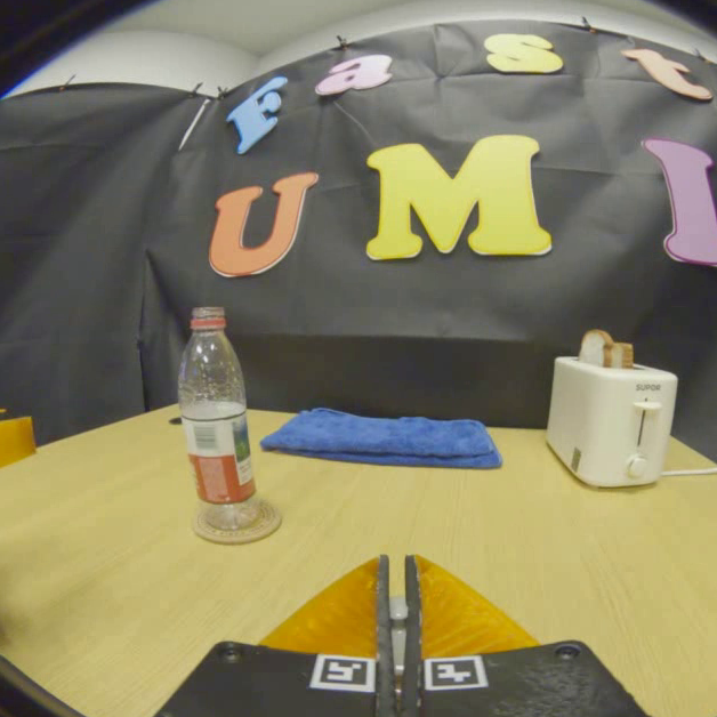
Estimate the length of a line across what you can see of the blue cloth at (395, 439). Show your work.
True span ≈ 34.7 cm
Edges: (276, 430), (496, 447)
Span in the image = sqrt((496 - 276)^2 + (447 - 430)^2) = 221 px
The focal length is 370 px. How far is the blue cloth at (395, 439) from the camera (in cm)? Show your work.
Distance = focal length * true span / span in the image = 370 * 34.7 / 221 = 58.1 cm
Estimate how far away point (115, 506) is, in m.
0.307
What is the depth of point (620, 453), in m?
0.384
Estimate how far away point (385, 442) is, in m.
0.532
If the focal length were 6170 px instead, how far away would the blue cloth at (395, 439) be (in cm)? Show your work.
Distance = focal length * true span / span in the image = 6170 * 34.7 / 221 = 968.8 cm
